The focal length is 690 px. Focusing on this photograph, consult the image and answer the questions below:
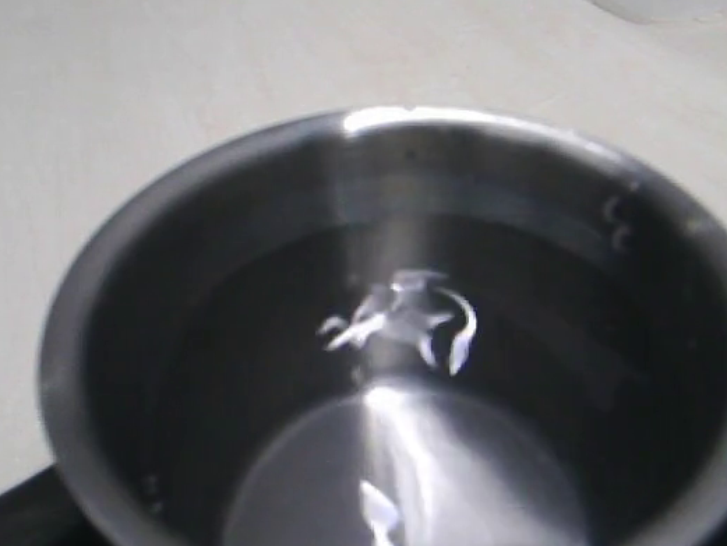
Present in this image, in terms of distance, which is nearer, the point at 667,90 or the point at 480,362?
the point at 480,362

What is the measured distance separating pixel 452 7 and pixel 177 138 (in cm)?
15.2

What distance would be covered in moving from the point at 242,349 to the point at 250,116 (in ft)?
0.595

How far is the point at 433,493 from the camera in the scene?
0.383 ft

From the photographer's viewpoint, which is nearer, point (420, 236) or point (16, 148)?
point (420, 236)

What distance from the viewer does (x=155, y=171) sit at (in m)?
0.250

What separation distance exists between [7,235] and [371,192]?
172 millimetres

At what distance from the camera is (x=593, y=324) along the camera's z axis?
0.100 m

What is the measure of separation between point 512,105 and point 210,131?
0.382 feet

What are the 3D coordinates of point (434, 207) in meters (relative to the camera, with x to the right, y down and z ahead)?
(0.011, -0.010, 0.105)

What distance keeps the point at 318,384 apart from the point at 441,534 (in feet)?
0.105

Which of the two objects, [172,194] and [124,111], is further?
[124,111]

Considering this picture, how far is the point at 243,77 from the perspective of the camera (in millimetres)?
297

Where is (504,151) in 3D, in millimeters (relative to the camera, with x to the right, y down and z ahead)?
(20, -17, 97)

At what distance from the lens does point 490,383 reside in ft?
0.397

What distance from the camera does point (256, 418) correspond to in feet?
0.383

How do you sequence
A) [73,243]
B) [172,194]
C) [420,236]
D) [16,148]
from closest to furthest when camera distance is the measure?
[172,194] < [420,236] < [73,243] < [16,148]

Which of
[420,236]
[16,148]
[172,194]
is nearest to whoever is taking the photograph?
[172,194]

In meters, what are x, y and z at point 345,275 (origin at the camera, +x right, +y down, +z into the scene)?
(-0.003, 0.000, 0.113)

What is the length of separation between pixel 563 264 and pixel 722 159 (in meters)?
0.152

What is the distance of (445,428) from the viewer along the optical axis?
0.402ft

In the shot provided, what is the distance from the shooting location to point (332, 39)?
317 mm

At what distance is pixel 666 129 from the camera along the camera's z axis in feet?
0.776
